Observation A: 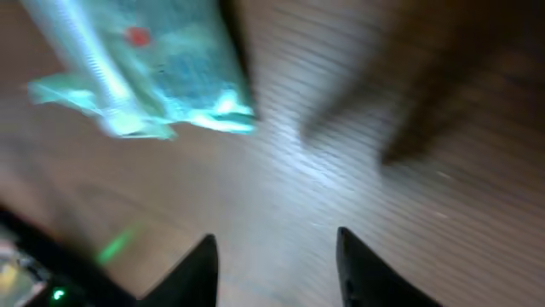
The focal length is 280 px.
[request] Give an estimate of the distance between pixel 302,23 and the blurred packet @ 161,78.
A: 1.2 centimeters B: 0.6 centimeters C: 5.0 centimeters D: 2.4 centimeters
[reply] C
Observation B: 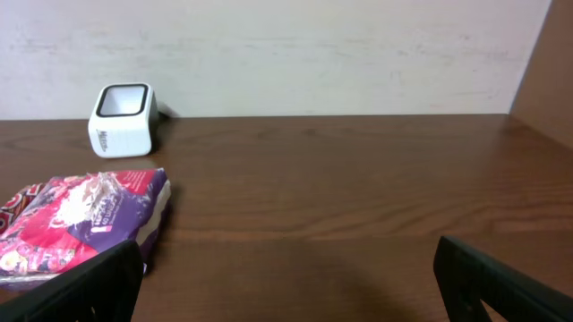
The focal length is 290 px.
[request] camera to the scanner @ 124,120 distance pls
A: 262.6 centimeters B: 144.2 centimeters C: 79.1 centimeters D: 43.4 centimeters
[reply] D
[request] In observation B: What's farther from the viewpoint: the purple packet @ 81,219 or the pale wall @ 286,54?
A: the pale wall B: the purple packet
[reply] A
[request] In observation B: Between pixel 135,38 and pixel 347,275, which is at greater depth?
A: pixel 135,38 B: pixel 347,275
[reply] A
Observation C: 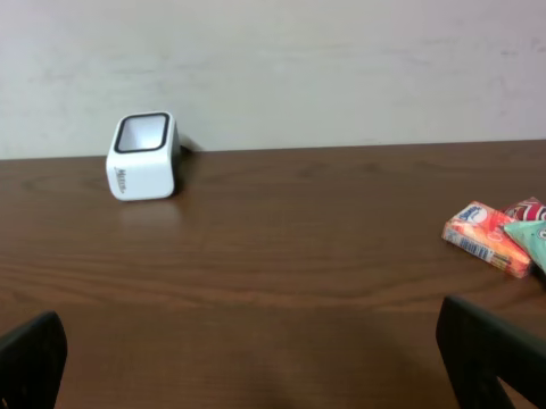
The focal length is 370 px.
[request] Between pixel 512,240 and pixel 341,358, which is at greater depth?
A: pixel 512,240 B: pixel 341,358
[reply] A
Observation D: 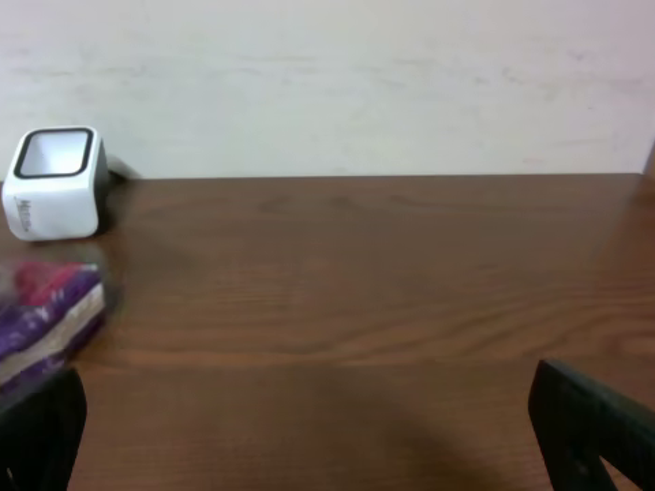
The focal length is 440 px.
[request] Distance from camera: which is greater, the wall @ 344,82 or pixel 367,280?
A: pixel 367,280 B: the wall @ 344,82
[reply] B
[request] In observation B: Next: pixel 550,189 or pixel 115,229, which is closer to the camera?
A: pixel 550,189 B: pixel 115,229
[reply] B
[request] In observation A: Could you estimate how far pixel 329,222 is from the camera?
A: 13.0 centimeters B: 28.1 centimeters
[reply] A
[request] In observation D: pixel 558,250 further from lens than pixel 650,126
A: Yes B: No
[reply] B
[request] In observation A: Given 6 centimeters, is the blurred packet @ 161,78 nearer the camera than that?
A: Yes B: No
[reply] B
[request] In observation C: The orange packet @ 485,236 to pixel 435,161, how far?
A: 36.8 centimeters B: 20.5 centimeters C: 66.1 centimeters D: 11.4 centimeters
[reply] B
